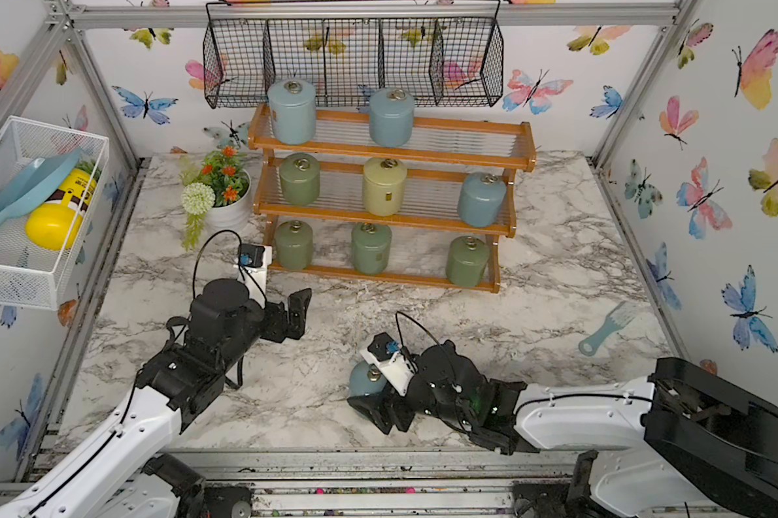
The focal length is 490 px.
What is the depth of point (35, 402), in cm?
89.7
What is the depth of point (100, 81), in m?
1.068
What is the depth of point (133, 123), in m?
1.180
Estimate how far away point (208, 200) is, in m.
0.966
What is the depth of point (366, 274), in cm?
100.5
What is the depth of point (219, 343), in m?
0.609
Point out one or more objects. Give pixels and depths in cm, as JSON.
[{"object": "yellow canister", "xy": [384, 177], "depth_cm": 88.1}, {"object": "wooden three-tier shelf", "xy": [433, 210], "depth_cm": 96.9}, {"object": "yellow bottle", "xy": [55, 224], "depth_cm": 70.8}, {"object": "white pot with flowers", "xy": [219, 200], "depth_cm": 101.1}, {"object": "teal dustpan scoop", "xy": [30, 187], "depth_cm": 68.7}]
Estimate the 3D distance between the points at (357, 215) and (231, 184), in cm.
27.6
